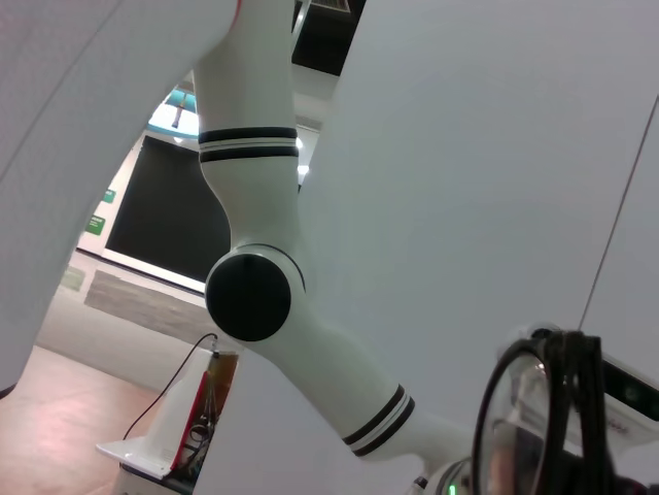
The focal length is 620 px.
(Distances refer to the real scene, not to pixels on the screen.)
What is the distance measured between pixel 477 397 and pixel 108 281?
3.090 metres

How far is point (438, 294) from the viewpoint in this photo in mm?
691

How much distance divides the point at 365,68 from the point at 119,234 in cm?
301.8

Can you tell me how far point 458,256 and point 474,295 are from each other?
4.7 cm

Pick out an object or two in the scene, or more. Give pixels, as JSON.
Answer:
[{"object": "glasses", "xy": [514, 413]}]

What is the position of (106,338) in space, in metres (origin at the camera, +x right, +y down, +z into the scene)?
(-1.164, 0.448, 3.176)

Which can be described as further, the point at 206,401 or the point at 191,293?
the point at 191,293

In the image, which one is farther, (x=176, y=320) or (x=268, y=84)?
(x=176, y=320)

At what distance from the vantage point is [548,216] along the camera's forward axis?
2.265 feet

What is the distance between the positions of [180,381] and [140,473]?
22.5cm

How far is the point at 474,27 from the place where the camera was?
2.391 ft

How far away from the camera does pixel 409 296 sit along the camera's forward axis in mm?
696

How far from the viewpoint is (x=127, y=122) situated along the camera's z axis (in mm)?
276

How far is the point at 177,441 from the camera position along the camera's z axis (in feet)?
4.953

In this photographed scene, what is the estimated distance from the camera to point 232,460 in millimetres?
705

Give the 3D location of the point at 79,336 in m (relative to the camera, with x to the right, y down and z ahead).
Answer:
(-1.299, 0.438, 3.180)

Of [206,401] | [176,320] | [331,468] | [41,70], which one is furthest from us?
[176,320]

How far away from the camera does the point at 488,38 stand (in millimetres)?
725
